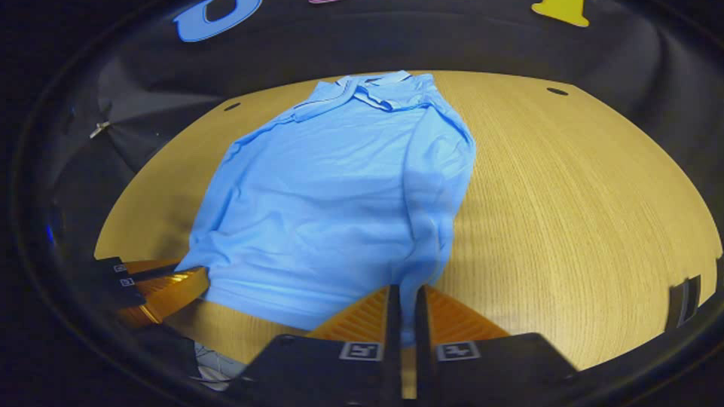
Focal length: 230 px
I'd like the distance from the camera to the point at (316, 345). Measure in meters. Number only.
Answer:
0.069
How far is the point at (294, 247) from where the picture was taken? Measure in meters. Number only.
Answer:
0.202
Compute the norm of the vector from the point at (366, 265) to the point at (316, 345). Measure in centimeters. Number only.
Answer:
11.4
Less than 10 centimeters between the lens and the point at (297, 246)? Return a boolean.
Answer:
false
